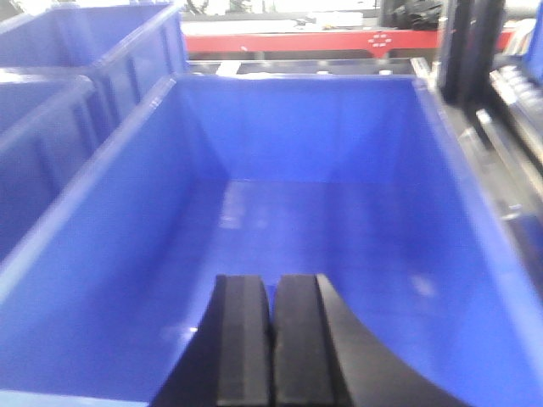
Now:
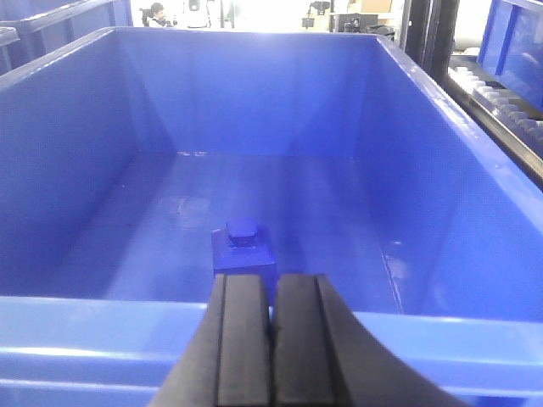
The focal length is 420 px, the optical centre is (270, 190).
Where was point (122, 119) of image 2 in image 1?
[184, 157]
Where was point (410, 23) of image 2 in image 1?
[448, 52]
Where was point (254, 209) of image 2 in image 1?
[300, 242]
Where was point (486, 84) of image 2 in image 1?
[530, 87]
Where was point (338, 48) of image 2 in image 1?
[376, 90]
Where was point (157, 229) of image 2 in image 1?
[219, 263]
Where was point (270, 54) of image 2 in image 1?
[313, 96]
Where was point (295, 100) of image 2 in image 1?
[337, 135]
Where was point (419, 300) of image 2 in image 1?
[444, 345]
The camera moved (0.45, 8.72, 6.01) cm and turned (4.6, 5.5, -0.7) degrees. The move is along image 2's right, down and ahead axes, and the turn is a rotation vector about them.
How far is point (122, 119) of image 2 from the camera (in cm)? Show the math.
In image 1: (184, 157)
Lens distortion: small
Corrected for the turn = (184, 157) rotated by (-4.6, -5.5, 0.7) degrees = (142, 189)
Disparity in y = 189 − 119 = 70 px
Pixels from centre = 189 − 190 = -1 px
Depth = (focal length × move down − pixels from centre × move ahead) / disparity = (420 × 8.72 − (-1) × 6.01) / 70 = (3662.4 − (-6.01)) / 70 = 3668.41 / 70 = 52.4 cm
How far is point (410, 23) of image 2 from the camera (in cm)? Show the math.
In image 1: (448, 52)
Lens distortion: small
Corrected for the turn = (448, 52) rotated by (-4.6, -5.5, 0.7) degrees = (400, 94)
Disparity in y = 94 − 23 = 71 px
Pixels from centre = 94 − 190 = -96 px
Depth = (focal length × move down − pixels from centre × move ahead) / disparity = (420 × 8.72 − (-96) × 6.01) / 71 = (3662.4 − (-576.96)) / 71 = 4239.36 / 71 = 59.7 cm
